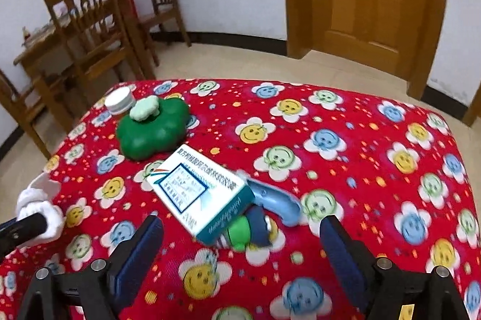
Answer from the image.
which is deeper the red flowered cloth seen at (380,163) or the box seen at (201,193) I think the red flowered cloth.
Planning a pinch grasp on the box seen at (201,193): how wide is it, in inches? 2 in or so.
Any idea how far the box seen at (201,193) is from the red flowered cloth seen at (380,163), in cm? Best guess: 16 cm.
